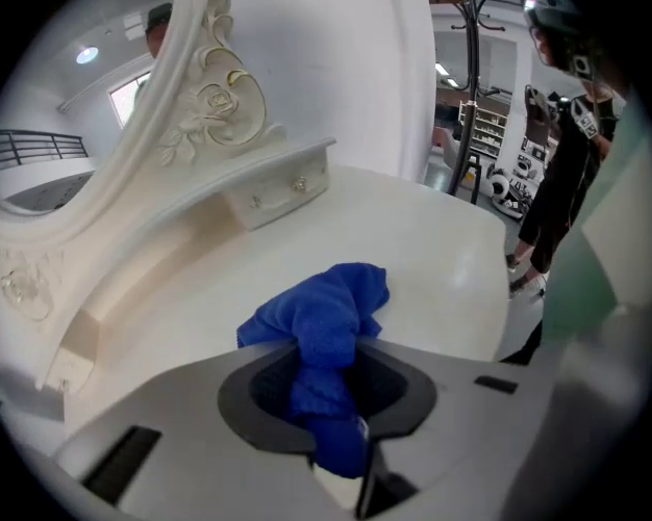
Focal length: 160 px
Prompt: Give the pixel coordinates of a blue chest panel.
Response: not in this picture

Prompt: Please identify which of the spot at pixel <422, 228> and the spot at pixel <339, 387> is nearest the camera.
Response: the spot at pixel <339, 387>

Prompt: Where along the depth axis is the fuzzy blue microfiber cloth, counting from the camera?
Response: 8.9 centimeters

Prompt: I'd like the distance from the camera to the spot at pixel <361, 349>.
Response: 8.2 centimeters

